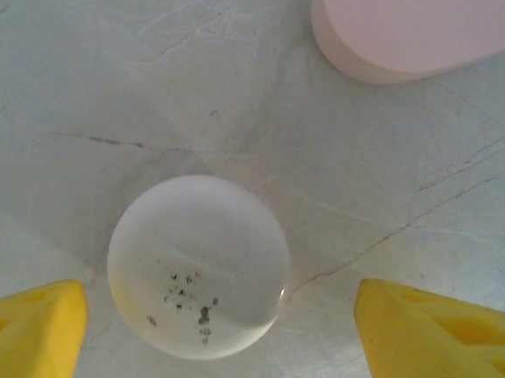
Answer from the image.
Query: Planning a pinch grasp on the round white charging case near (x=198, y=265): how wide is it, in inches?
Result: About 1.9 in.
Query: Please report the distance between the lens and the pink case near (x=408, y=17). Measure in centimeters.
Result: About 7.3 cm.
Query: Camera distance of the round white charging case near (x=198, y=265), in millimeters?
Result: About 86 mm.
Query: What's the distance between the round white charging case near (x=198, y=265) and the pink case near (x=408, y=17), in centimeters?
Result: About 7.3 cm.
